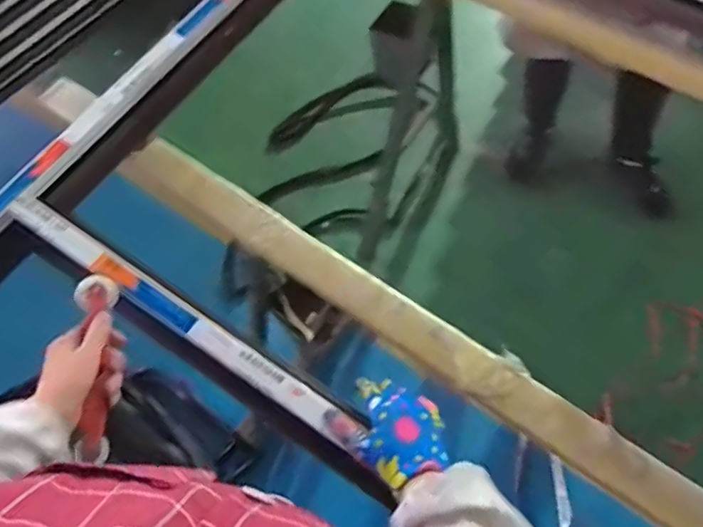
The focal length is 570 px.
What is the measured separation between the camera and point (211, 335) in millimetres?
643

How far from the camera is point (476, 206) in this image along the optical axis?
68.08 inches

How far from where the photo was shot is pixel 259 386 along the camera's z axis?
61.8 centimetres

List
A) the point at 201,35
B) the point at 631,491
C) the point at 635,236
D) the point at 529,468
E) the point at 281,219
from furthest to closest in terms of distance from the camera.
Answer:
the point at 635,236, the point at 529,468, the point at 201,35, the point at 281,219, the point at 631,491

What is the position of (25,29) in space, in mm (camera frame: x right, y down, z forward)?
(-1059, -759, 1844)

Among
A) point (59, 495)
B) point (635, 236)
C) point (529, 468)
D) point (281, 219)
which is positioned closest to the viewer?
point (59, 495)

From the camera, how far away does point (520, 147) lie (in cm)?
185.4

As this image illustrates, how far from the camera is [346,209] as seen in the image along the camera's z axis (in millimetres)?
1736

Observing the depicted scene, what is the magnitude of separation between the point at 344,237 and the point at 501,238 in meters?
0.484

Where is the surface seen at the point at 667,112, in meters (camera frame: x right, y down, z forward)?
(0.921, -0.439, 1.658)

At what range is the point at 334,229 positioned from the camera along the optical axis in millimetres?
1739

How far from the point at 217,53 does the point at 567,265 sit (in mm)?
1235

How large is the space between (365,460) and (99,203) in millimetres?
524

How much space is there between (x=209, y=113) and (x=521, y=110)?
0.990m

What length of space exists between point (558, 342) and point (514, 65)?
104.4 cm

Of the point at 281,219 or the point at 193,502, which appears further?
the point at 281,219

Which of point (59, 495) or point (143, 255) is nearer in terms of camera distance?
point (59, 495)

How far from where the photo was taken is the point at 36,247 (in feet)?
2.491

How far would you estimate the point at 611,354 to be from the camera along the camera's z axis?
64.90 inches

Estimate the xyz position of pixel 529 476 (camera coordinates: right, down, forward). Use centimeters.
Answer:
(47.7, 56.9, 152.2)

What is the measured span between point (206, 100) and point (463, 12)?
44.11 inches

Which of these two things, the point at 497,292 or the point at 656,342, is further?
the point at 497,292

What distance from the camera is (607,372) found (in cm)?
163.7
